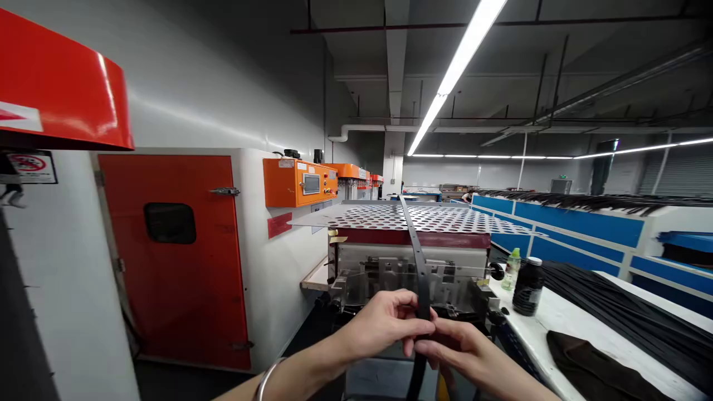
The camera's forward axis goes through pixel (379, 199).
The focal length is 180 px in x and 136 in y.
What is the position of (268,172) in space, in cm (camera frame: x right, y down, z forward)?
(-53.7, -17.6, 86.5)

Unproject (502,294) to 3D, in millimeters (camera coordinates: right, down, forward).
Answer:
(450, 458, 652)

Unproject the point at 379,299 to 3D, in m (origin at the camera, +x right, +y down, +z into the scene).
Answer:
(-0.001, 0.175, 0.235)

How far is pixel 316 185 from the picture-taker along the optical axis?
107.2 cm

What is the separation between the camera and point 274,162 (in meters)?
0.849

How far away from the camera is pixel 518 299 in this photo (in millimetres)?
556

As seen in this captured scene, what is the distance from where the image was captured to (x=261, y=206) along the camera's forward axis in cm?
88.5

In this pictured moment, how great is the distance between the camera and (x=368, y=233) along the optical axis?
15.80 inches

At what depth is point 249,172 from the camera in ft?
2.719

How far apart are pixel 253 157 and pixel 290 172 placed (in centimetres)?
18.2

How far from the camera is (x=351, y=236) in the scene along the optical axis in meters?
0.403

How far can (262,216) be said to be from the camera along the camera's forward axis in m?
0.904

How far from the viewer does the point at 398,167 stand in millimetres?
7465

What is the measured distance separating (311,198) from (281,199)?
0.183 meters
